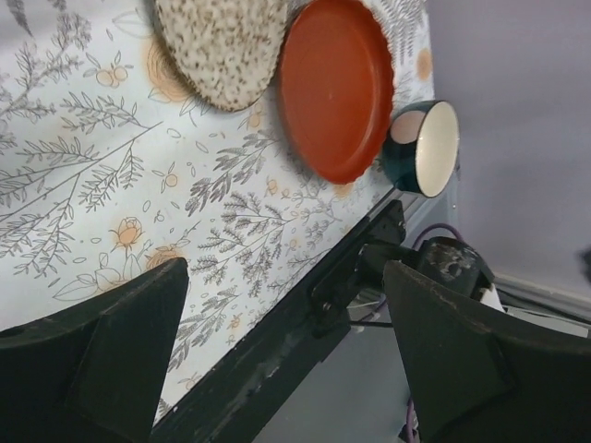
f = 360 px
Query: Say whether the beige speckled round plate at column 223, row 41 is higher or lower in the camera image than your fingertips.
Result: higher
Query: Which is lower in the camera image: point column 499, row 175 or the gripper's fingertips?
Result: the gripper's fingertips
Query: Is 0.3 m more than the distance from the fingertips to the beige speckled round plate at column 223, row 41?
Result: yes
